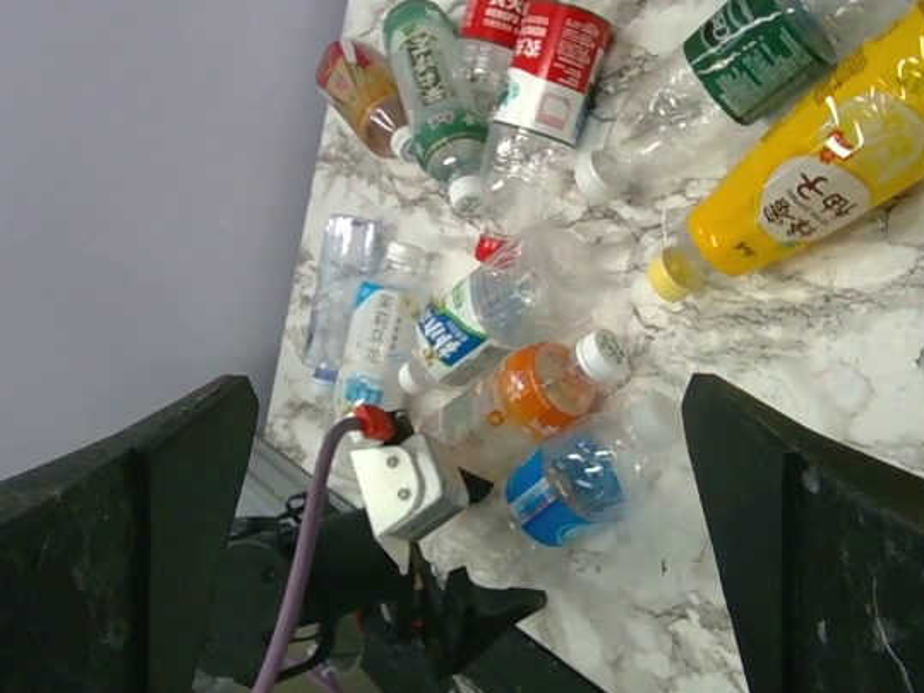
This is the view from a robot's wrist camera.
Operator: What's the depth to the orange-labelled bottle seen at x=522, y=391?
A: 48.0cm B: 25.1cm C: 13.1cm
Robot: A
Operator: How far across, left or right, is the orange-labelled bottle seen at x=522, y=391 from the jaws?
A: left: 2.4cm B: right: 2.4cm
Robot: B
